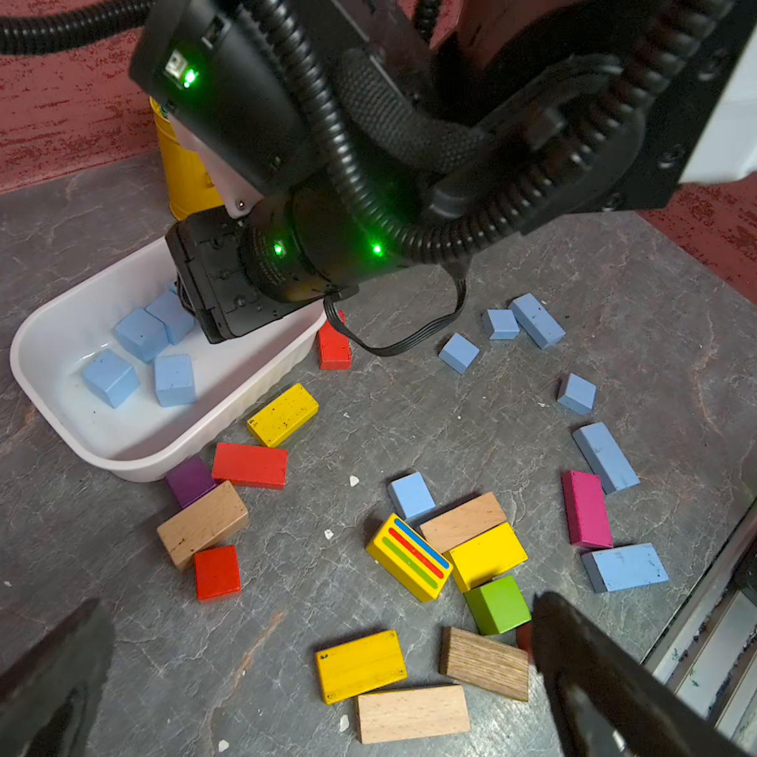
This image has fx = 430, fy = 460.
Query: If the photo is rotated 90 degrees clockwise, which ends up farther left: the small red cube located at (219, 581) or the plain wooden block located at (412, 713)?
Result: the plain wooden block
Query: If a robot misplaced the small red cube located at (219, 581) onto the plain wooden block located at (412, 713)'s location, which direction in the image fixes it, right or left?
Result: left
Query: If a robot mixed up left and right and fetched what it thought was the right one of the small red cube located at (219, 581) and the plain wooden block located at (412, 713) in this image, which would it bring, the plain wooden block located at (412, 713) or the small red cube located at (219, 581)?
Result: the small red cube
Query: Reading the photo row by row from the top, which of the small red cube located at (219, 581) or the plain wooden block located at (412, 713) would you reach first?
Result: the small red cube
